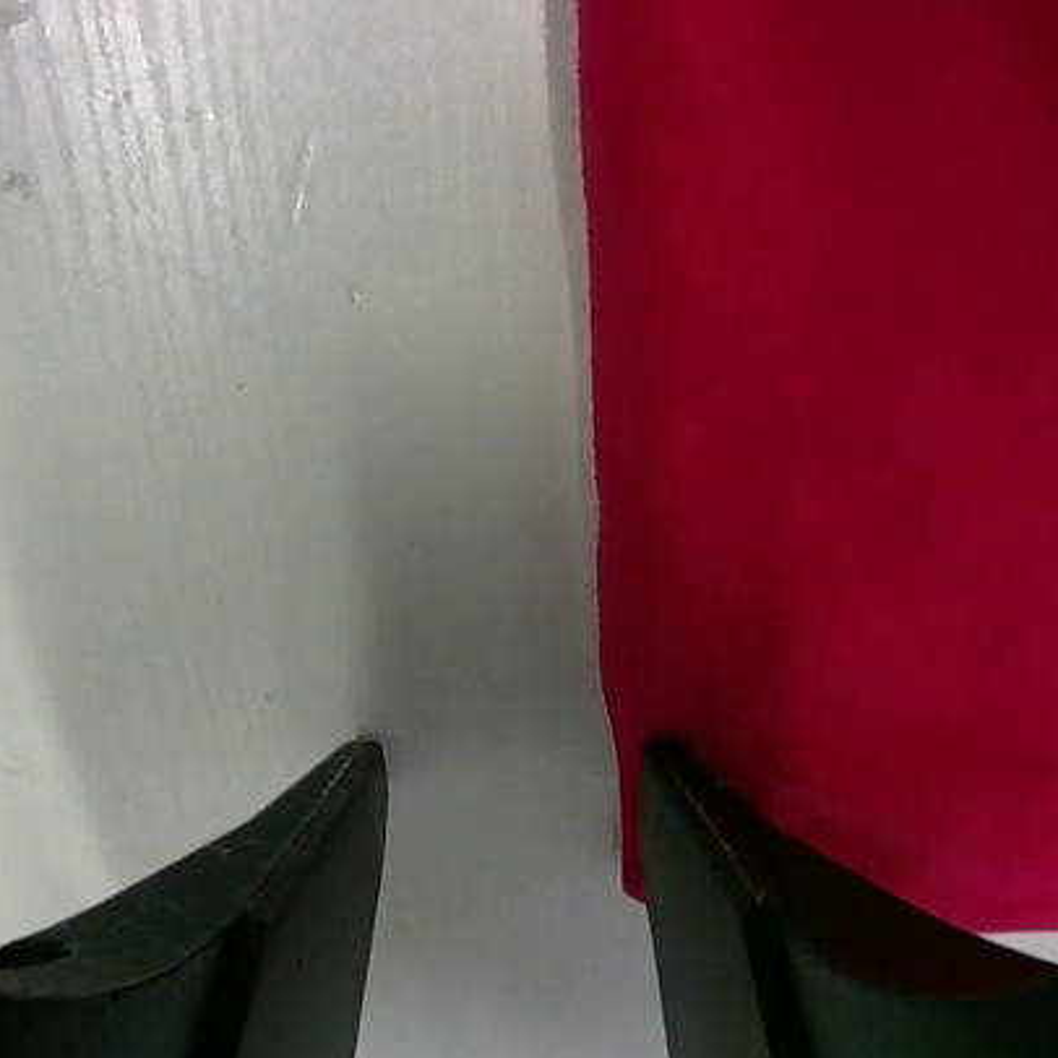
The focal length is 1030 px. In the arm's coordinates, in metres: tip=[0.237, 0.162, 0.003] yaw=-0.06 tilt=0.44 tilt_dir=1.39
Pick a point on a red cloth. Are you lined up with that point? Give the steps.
Red cloth: at (973, 287)
Going straight down, the gripper lands at: (509, 760)
Offset right in the image ≈ 0.053 m
Offset up in the image ≈ 0.067 m
Image right, in the arm's axes = (cos(yaw), sin(yaw)) = (cos(-0.06), sin(-0.06)) = (0.998, -0.060)
Image up, in the arm's axes = (-sin(yaw), cos(yaw)) = (0.060, 0.998)
Move = offset right × image right + offset up × image up = 0.053 × (0.998, -0.060) + 0.067 × (0.060, 0.998) = (0.057, 0.064) m
Goal = tip + move = (0.237, 0.162) + (0.057, 0.064) = (0.294, 0.226) m
Length of the move = √(0.057² + 0.064²) = 0.086 m
Lined up (within 0.02 m)? 0.086 ≥ 0.02, so no
